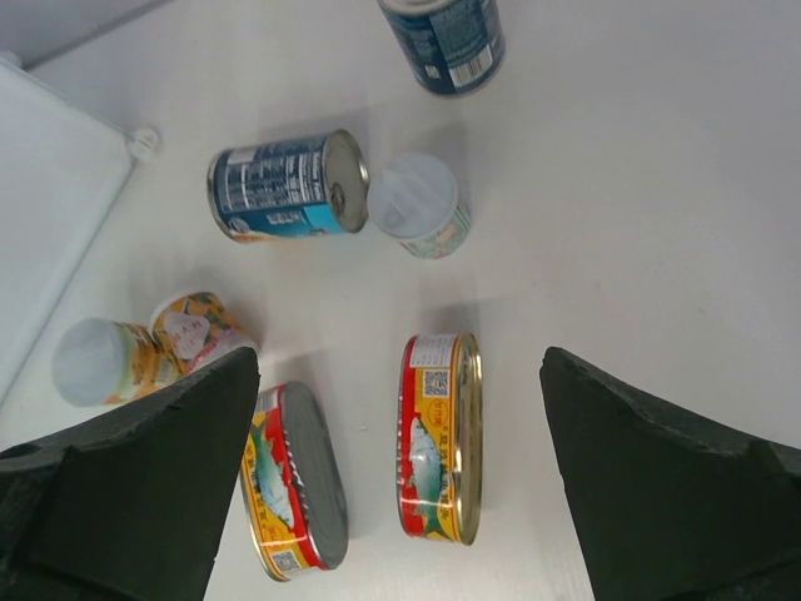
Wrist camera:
Relative to the pale-lidded can at (193, 324), the gripper is on the right.
Horizontally, the gripper falls on this side of the tall blue can at (452, 40) in the photo: left
The way the tall blue can at (452, 40) must go, vertically in the frame, to land at the pale-lidded can at (193, 324) is down.
